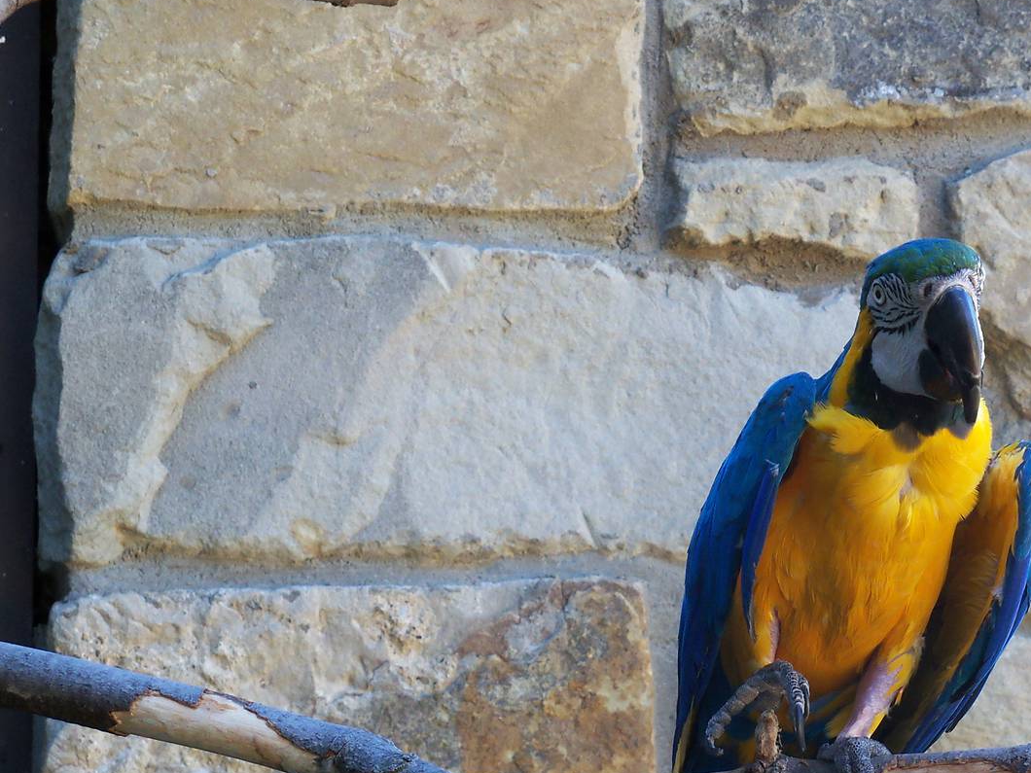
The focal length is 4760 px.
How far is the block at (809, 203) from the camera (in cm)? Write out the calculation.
Edge pixels: (678, 197), (919, 214)
Physical span ≈ 15.1 cm
Apparent span = √((919 − 678)² + (214 − 197)²) = 242 px
Distance from the camera = focal length × physical span ÷ apparent span = 4760 × 15.1 ÷ 242 = 297.0 cm
